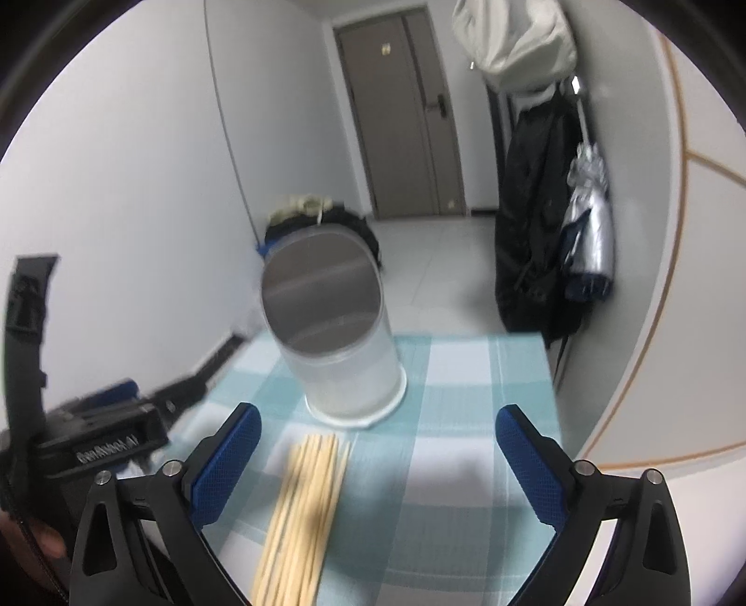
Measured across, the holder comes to 3.8 in.
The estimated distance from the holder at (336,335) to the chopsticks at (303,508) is 6.3 in.
